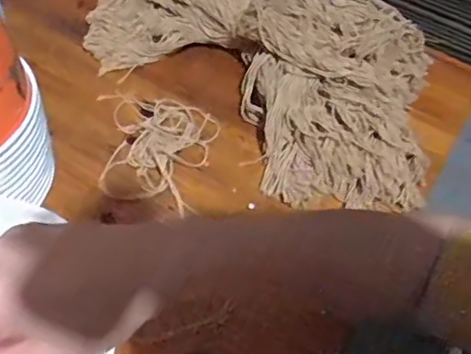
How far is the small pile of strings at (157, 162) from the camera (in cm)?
52.8
